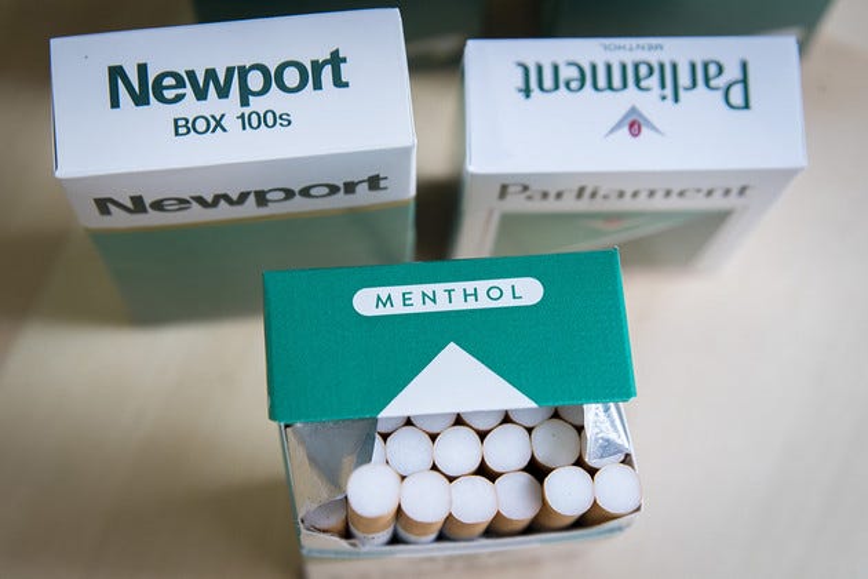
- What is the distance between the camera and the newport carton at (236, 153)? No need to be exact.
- about 230 mm
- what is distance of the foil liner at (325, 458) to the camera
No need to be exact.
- about 213 mm
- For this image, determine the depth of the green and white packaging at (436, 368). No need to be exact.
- about 207 mm
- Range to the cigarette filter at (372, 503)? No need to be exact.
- about 206 mm
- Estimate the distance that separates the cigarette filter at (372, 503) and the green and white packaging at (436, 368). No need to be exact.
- about 22 mm
